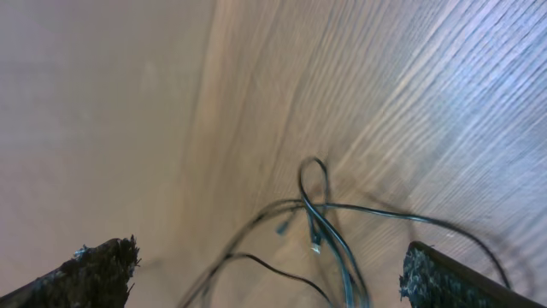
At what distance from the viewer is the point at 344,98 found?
13.53 inches

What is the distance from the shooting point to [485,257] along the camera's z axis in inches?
10.30

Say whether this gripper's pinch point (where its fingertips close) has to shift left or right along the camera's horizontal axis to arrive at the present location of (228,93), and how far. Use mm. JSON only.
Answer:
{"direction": "left", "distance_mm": 81}

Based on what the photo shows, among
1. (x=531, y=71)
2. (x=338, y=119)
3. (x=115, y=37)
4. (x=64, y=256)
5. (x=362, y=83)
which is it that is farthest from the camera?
(x=64, y=256)

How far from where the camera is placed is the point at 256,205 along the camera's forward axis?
0.531 m

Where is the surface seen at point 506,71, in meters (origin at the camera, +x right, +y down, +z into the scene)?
(0.193, -0.067, 0.226)

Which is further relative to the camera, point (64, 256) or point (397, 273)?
point (64, 256)

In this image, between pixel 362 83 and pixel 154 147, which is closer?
pixel 362 83

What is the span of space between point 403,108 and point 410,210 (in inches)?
4.48

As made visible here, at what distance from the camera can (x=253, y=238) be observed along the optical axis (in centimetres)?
56.0

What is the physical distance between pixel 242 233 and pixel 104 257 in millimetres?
531

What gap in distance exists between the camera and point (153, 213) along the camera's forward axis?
2.812 feet

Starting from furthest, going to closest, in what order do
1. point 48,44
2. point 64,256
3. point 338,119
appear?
1. point 64,256
2. point 48,44
3. point 338,119

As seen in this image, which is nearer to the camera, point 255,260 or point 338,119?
point 338,119

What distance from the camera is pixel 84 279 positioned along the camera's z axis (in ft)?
0.232

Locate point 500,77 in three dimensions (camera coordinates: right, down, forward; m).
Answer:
(0.191, -0.063, 0.229)

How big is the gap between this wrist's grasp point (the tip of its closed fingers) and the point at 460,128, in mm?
248

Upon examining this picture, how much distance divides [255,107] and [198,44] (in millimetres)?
195

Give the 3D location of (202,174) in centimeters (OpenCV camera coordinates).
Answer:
(-16.7, 5.5, 67.9)

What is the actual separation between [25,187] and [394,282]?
2.244 ft

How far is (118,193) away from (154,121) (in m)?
0.236

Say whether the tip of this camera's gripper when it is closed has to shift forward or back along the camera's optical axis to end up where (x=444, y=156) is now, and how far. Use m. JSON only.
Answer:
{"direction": "forward", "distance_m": 0.177}

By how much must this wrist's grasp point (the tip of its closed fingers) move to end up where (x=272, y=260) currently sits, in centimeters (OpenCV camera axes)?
(0.2, 16.9, 43.0)

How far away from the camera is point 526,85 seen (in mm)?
219

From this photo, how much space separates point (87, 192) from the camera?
25.64 inches

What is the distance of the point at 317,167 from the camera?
39.8 centimetres

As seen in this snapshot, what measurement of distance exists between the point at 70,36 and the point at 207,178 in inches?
14.81
